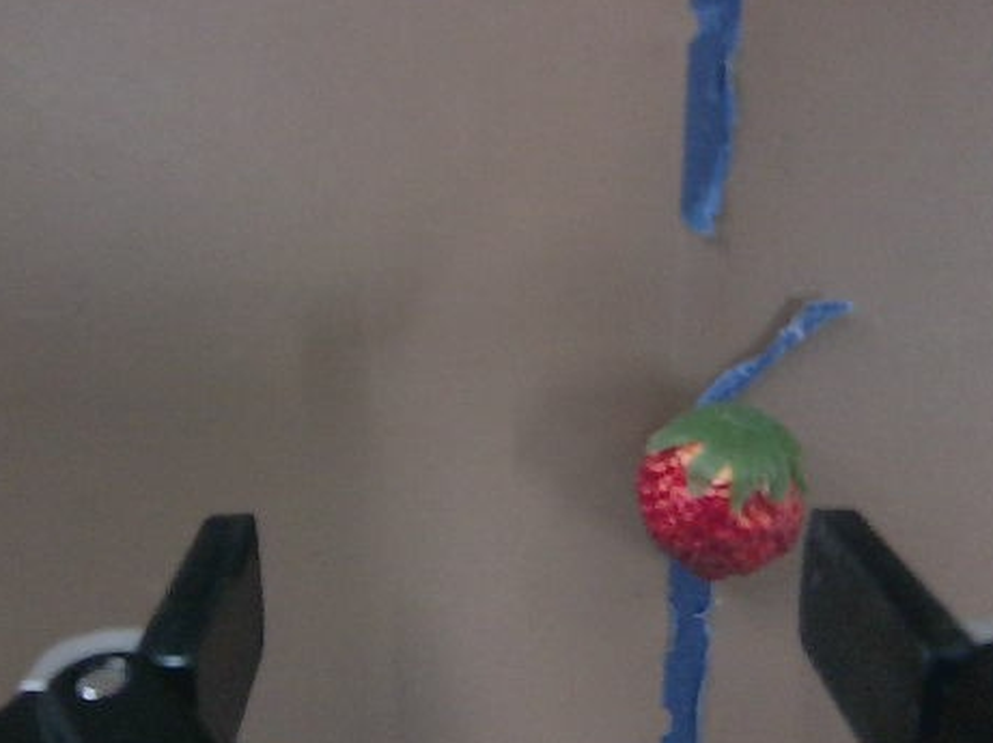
### Determine the physical width of the strawberry.
Around 3.1 cm across.

